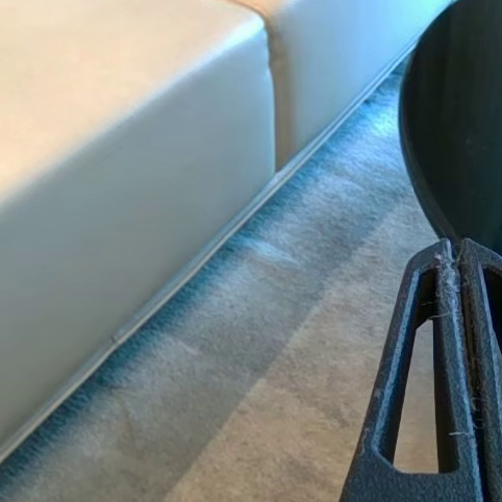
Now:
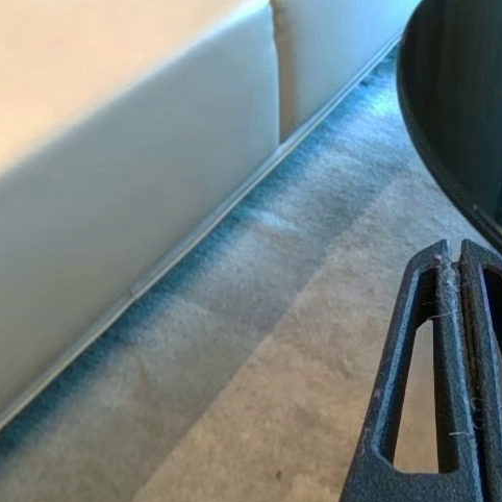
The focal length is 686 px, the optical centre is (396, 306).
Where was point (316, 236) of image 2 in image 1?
[313, 268]
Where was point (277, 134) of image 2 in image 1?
[273, 162]
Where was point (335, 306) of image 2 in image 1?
[333, 346]
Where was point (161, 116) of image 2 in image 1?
[145, 154]
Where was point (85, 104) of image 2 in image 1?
[59, 148]
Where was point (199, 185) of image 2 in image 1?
[188, 222]
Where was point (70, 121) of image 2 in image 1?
[41, 167]
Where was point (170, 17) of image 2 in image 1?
[156, 46]
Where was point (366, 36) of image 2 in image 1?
[367, 58]
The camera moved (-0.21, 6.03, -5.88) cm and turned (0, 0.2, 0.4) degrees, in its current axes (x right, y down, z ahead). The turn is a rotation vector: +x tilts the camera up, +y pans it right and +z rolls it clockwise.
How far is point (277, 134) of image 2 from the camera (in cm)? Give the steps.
Match in image 1: (273, 162)
Lens distortion: small
Corrected for the turn = (273, 162) rotated by (0, -0.2, -0.4) degrees = (270, 163)
Disparity in y = 163 - 134 = 29 px
Pixels from centre = 163 - 306 = -143 px
Depth = (focal length · move down - pixels from centre · move ahead) / disparity = (686 · 6.03 - (-143) · (-5.88)) / 29 = (4136.58 - 840.84) / 29 = 3295.74 / 29 = 113.6 cm
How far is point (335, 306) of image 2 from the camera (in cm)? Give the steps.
Match in image 1: (333, 346)
Lens distortion: small
Corrected for the turn = (333, 346) rotated by (0, -0.2, -0.4) degrees = (331, 346)
Disparity in y = 346 - 306 = 40 px
Pixels from centre = 346 - 306 = 40 px
Depth = (focal length · move down - pixels from centre · move ahead) / disparity = (686 · 6.03 - 40 · (-5.88)) / 40 = (4136.58 - (-235.2)) / 40 = 4371.78 / 40 = 109.3 cm
